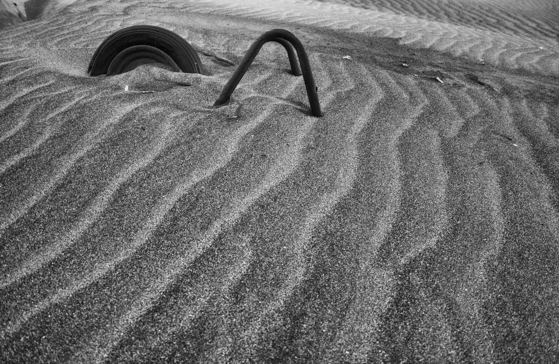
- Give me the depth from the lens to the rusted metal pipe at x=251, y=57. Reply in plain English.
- From the lens, the rusted metal pipe at x=251, y=57 is about 80.5 in away.
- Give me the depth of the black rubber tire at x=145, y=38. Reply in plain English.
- From the lens, the black rubber tire at x=145, y=38 is about 93.6 in away.
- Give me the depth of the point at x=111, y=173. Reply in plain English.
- From the lens, the point at x=111, y=173 is about 64.2 in away.
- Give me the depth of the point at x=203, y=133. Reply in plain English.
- From the lens, the point at x=203, y=133 is about 73.8 in away.
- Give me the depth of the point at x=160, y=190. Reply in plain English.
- From the lens, the point at x=160, y=190 is about 62.1 in away.
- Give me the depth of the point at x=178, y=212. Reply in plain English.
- From the lens, the point at x=178, y=212 is about 59.3 in away.
